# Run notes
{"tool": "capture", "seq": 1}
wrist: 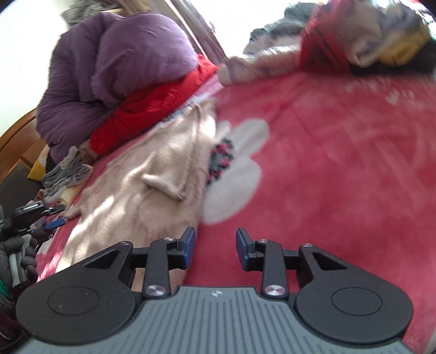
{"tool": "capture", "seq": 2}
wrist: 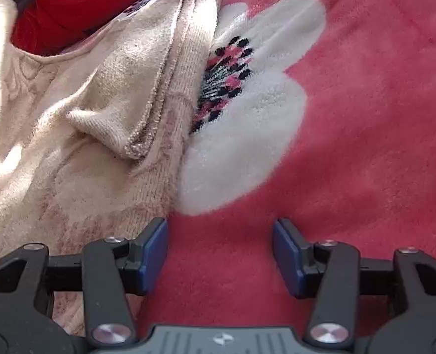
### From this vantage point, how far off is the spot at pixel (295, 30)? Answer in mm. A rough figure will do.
Close to 241 mm.

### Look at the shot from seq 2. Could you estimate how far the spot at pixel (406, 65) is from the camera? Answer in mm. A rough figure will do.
The camera is 162 mm from the spot at pixel (406, 65).

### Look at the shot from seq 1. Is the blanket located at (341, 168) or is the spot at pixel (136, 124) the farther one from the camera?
Looks like the spot at pixel (136, 124).

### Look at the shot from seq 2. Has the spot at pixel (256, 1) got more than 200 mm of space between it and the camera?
Yes.

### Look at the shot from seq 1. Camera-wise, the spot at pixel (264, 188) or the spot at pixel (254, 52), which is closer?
Should be the spot at pixel (264, 188).

